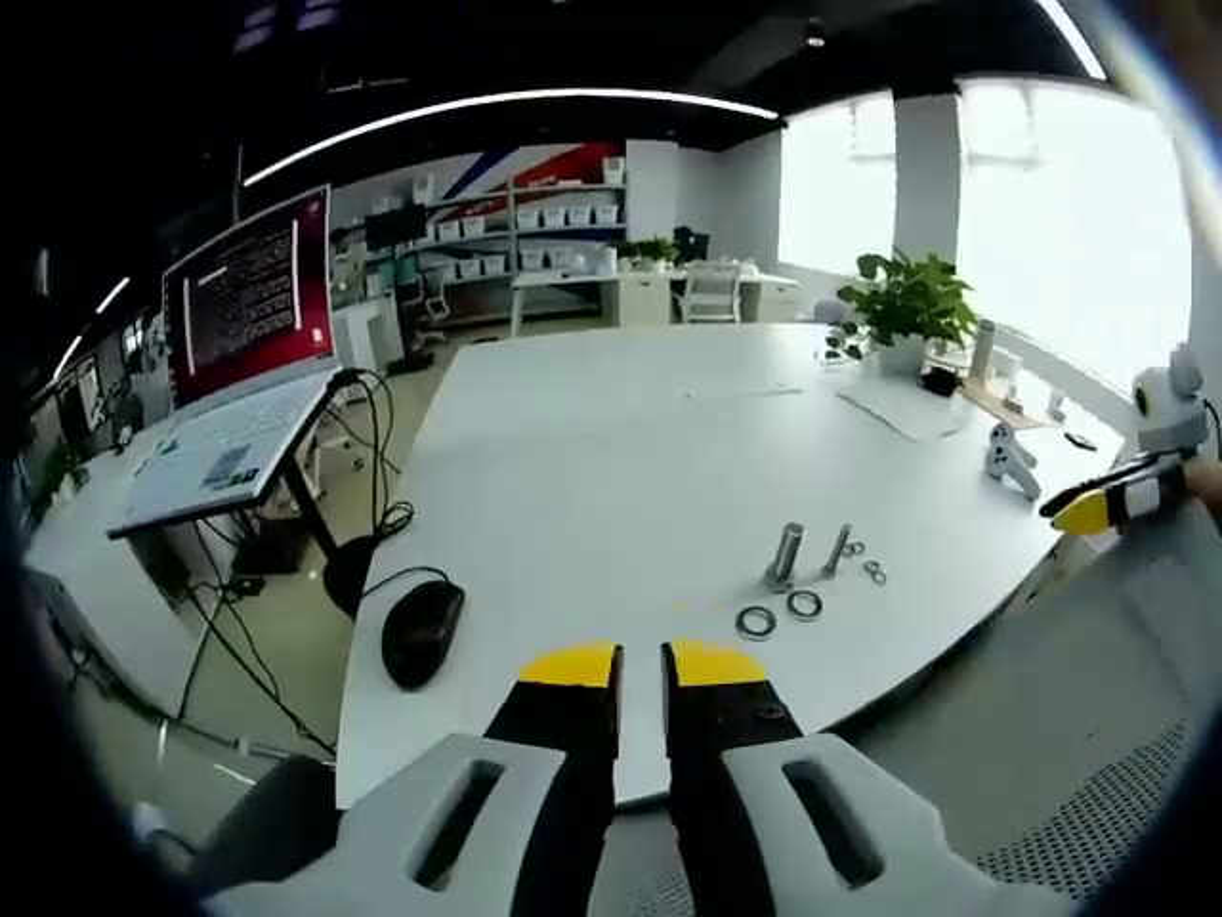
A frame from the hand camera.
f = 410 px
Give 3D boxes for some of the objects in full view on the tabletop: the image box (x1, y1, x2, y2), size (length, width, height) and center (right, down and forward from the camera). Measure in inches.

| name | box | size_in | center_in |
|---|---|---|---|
| black computer mouse | [382, 581, 466, 690] | [4.1, 2.4, 1.3] | [-6.6, 5.9, 12.0] |

